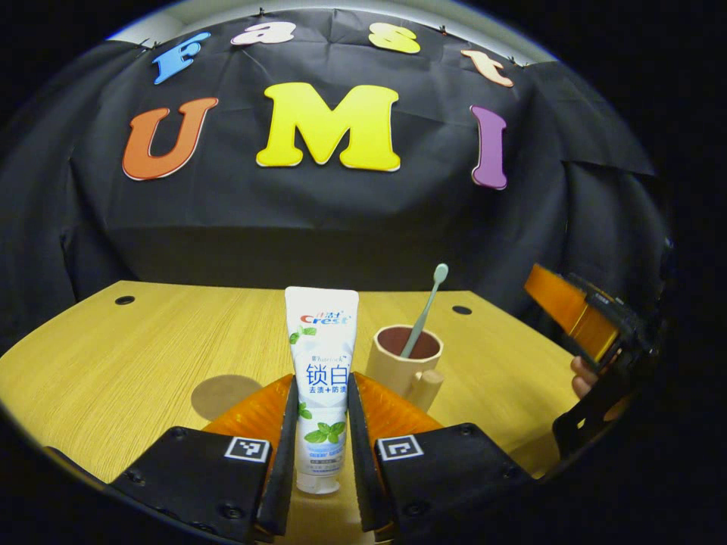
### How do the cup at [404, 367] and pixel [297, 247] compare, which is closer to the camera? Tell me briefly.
Of the cup at [404, 367] and pixel [297, 247], the shallower in depth is the cup at [404, 367].

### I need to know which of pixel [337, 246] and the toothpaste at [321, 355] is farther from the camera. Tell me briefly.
Of the pair pixel [337, 246] and the toothpaste at [321, 355], the one farther out is pixel [337, 246].

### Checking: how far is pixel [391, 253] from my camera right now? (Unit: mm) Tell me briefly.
Pixel [391, 253] sits 625 mm from the camera.

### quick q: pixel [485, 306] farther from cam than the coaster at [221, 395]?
yes

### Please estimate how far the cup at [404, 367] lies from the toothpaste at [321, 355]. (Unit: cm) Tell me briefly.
Taking depth into account, the cup at [404, 367] and the toothpaste at [321, 355] are 12 cm apart.

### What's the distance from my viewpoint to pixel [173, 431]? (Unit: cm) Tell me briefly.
Pixel [173, 431] appears at a camera distance of 5 cm.

